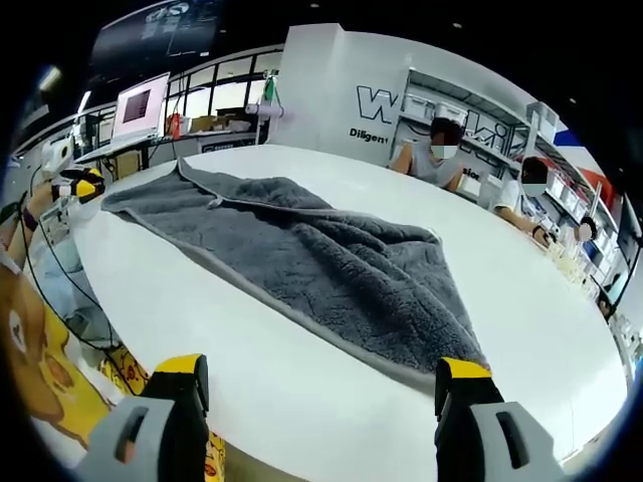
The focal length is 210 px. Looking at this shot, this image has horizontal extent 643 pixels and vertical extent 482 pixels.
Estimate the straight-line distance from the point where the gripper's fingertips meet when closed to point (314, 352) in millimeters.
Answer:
36

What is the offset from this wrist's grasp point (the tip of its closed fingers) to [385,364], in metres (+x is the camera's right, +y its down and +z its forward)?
(0.036, 0.026, 0.016)

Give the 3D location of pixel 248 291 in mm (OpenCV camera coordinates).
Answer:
(-71, 32, 192)

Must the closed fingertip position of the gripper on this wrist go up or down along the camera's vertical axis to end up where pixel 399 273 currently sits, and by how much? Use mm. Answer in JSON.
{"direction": "up", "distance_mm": 41}

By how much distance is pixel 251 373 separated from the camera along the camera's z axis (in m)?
0.13

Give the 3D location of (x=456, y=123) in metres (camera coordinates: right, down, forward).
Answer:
(0.942, -0.957, 1.046)

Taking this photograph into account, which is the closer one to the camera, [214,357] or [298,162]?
[214,357]

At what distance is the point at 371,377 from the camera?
0.14 metres

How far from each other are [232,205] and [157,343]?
232mm

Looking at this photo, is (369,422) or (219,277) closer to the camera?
(369,422)

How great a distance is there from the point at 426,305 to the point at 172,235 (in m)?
0.30

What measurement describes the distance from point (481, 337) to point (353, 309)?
0.540ft

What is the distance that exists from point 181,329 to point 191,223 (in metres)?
0.17

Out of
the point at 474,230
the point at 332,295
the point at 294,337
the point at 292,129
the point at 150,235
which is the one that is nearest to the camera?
the point at 294,337

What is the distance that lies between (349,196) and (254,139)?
116.90 inches

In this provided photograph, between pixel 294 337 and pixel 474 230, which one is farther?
pixel 474 230

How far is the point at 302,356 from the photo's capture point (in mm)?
148

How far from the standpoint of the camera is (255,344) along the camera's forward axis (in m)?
0.15

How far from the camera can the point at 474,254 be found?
1.174 ft

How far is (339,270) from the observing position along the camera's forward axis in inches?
7.89

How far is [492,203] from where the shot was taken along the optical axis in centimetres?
126.6

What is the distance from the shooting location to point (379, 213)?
0.42 meters

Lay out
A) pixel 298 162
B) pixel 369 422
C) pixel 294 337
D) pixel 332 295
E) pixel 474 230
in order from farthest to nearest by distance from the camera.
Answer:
pixel 298 162 > pixel 474 230 > pixel 332 295 > pixel 294 337 > pixel 369 422

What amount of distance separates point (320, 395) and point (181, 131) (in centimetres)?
286.7

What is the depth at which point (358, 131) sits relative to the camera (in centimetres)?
281.0

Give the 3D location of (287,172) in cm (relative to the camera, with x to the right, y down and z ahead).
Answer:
(-10.6, -25.9, 59.5)

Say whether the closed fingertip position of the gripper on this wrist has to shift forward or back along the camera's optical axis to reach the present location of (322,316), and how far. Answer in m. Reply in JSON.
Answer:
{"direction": "forward", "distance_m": 0.048}
